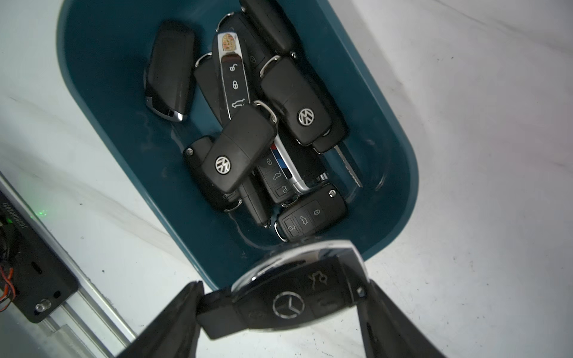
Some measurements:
Q: What's the z-distance of the teal storage box at x=93, y=62 from the camera (cm)? Just the number.
A: 14.8
Q: depth from camera for the spot at x=106, y=250
I need it in cm. Just the number.
A: 21.5
Q: Is the gap between the camera and the spot at x=285, y=83 smaller than 9.6 cm?
A: no
Q: Figure out whether the spot at x=303, y=296 or the spot at x=227, y=115 is nearer the camera.
A: spot at x=303, y=296
